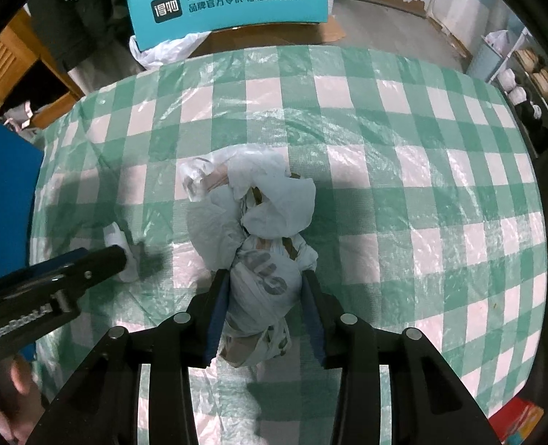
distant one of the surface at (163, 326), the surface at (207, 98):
surface at (207, 98)
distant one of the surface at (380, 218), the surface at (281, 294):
surface at (380, 218)
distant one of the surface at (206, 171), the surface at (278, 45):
surface at (278, 45)
